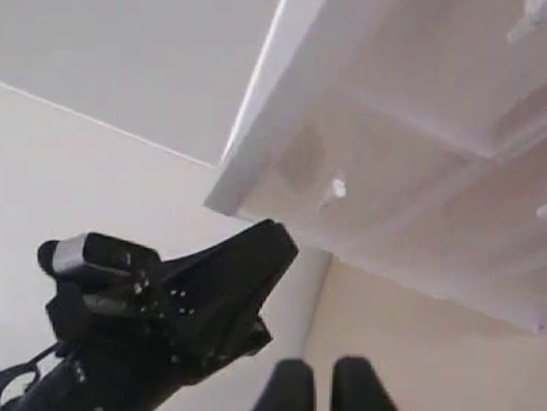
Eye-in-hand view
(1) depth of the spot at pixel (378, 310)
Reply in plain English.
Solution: The distance from the camera to the spot at pixel (378, 310) is 31in.
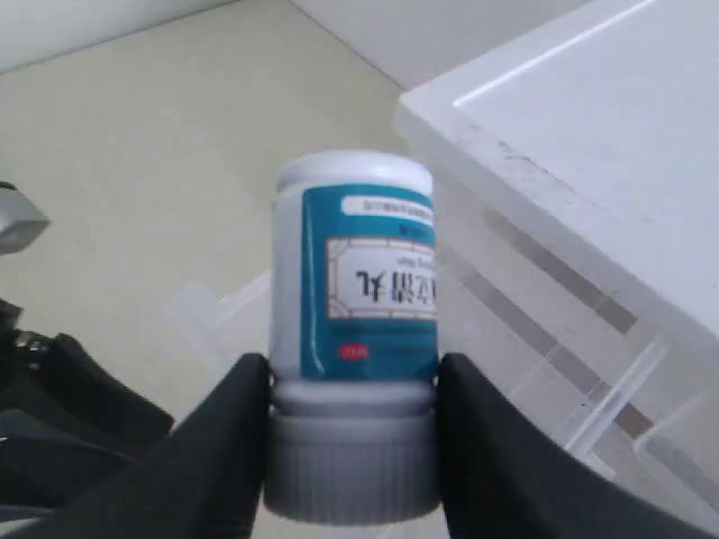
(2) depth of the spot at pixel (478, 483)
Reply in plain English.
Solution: The distance from the camera to the spot at pixel (478, 483) is 3in.
